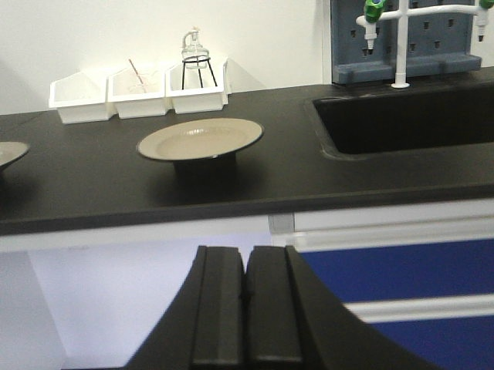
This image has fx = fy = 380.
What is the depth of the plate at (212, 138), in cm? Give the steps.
Actual size: about 21.8 cm
Edge pixels: (138, 145), (261, 134)
Size in pixels = sqrt((261 - 138)^2 + (145 - 134)^2) = 123 px
Depth = focal length * actual size / size in pixels = 380 * 21.8 / 123 = 67.3 cm
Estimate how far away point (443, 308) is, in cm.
63.3
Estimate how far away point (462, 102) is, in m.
1.008
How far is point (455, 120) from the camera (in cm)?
102.8
